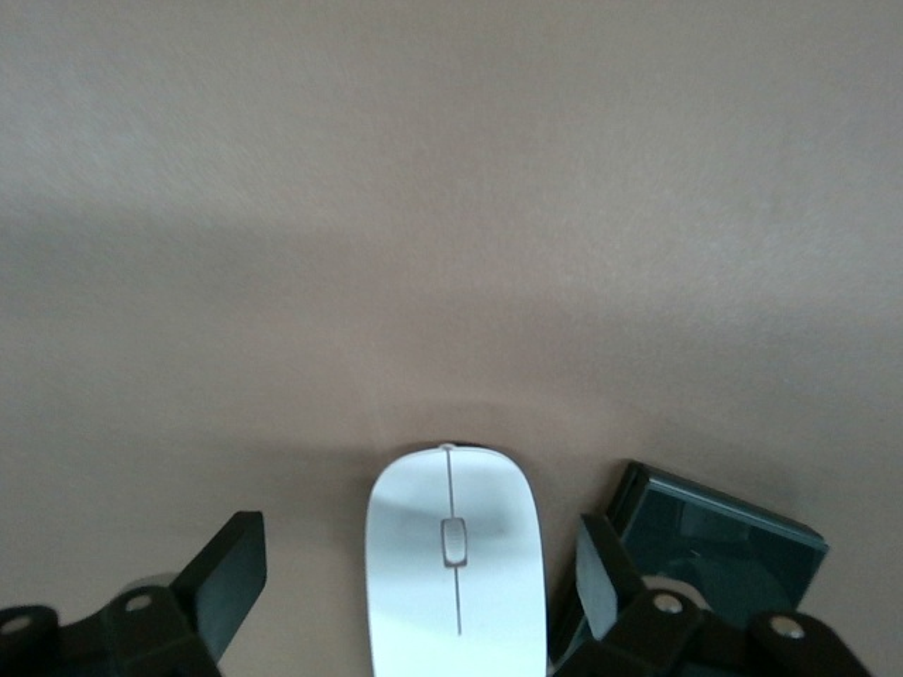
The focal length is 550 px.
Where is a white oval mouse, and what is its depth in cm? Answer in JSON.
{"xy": [456, 586], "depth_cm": 17.0}
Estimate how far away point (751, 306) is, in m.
0.183
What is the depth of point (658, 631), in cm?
10.0
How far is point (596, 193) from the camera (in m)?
0.174
